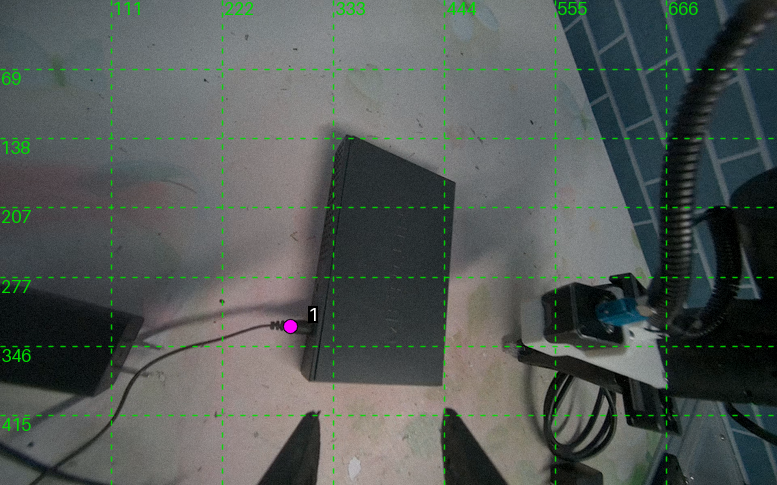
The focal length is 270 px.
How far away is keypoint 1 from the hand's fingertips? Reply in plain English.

The separation between the fingertips and keypoint 1 measures 0.098 m.

